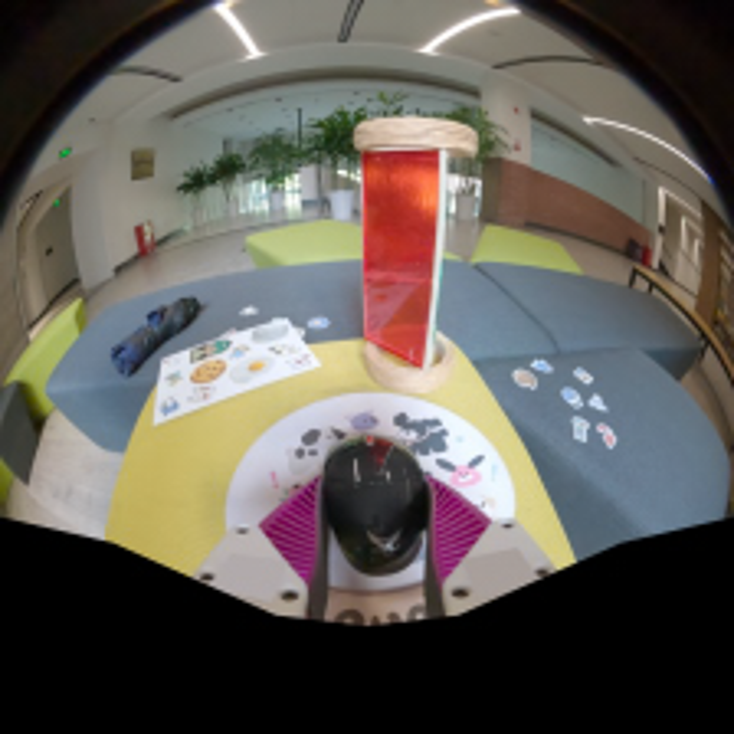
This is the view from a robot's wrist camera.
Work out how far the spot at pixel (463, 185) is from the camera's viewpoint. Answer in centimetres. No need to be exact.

393

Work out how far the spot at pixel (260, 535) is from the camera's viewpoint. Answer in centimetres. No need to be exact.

9

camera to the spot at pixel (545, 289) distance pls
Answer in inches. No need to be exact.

26

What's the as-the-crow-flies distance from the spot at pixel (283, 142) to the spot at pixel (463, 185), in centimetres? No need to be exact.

371

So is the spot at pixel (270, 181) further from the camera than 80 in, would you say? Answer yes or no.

yes

